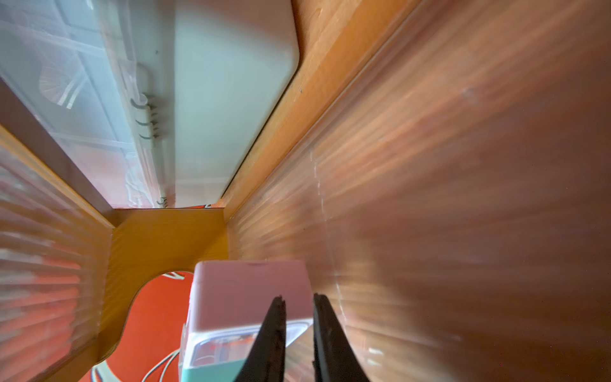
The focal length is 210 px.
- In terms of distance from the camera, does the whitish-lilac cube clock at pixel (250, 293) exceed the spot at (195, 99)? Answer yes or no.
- No
